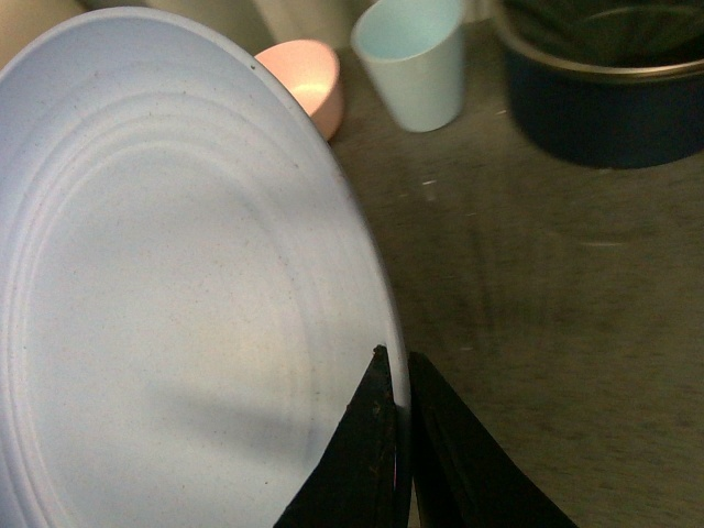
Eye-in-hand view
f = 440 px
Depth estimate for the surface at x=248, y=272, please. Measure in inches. That's 5.0 inches.
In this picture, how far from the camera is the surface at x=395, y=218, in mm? About 345 millimetres from the camera.
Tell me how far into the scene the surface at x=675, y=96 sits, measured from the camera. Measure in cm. The camera is 23.4 centimetres from the surface at x=675, y=96.
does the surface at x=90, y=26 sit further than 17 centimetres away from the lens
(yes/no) no
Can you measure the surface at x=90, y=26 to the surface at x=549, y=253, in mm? Best guess: 270 millimetres.
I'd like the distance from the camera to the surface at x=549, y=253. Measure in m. That's 0.289 metres.
